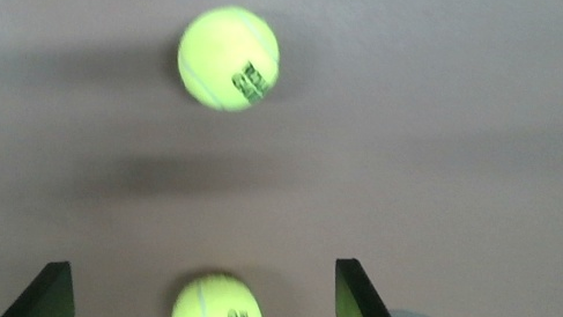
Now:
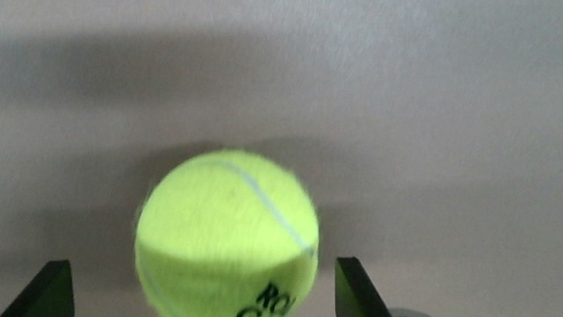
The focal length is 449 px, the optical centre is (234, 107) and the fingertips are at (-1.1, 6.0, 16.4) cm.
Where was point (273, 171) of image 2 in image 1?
[252, 16]
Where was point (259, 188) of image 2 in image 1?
[243, 19]
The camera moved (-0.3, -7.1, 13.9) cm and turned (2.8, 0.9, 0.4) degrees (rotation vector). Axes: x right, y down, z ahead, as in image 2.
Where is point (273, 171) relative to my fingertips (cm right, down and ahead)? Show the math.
Same point in image 1: (252, 16)
Lens distortion: small
Corrected for the turn = (252, 16) rotated by (-2.8, -0.9, -0.4) degrees = (244, 39)
Parallax in y = 39 - 171 = -132 px
Pixels from centre = 39 - 107 = -68 px
Depth = (focal length * move down - pixels from centre * move ahead) / parallax = (449 * (-7.1) - (-68) * 13.9) / (-132) = (-3187.9 - (-945.2)) / (-132) = -2242.7 / (-132) = 17.0 cm
Right of the camera = (x - centre x) * depth / focal length = (273 - 234) * 17.0 / 449 = 1.5 cm
Down from the camera = (y - centre y) * depth / focal length = (171 - 107) * 17.0 / 449 = 2.4 cm
Offset = (right, down, depth) - fingertips = (1.5, 2.4, 17.0) - (-1.1, 6.0, 16.4) = (2.6, -3.6, 0.6) cm
If I closed now, would that point be between the fingertips? no
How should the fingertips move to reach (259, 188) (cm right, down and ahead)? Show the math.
Same point in image 1: (243, 19)
Lens distortion: small
Corrected for the turn = (243, 19) rotated by (-2.8, -0.9, -0.4) degrees = (235, 42)
Parallax in y = 42 - 188 = -146 px
Pixels from centre = 42 - 107 = -65 px
Depth = (focal length * move down - pixels from centre * move ahead) / parallax = (449 * (-7.1) - (-65) * 13.9) / (-146) = (-3187.9 - (-903.5)) / (-146) = -2284.4 / (-146) = 15.6 cm
Right of the camera = (x - centre x) * depth / focal length = (259 - 234) * 15.6 / 449 = 0.9 cm
Down from the camera = (y - centre y) * depth / focal length = (188 - 107) * 15.6 / 449 = 2.8 cm
Offset = (right, down, depth) - fingertips = (0.9, 2.8, 15.6) - (-1.1, 6.0, 16.4) = (2.0, -3.2, -0.8) cm
If I closed now, would that point be between the fingertips? no
